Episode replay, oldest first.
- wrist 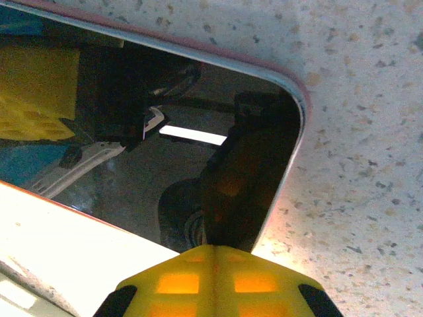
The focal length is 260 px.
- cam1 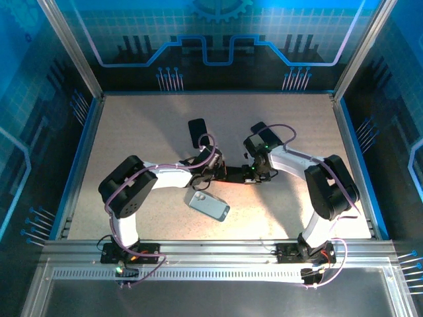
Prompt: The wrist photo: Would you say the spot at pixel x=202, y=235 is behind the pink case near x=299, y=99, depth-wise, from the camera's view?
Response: yes

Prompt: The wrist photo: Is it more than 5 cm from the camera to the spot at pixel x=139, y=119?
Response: yes

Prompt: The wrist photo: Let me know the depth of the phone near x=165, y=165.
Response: 9.2 cm

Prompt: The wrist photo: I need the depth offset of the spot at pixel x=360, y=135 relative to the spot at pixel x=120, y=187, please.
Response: -2.4 cm

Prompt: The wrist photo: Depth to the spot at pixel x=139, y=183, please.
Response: 9.7 cm

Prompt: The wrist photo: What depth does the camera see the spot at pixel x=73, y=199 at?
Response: 10.9 cm

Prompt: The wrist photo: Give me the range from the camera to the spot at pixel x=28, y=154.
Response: 10.1 cm

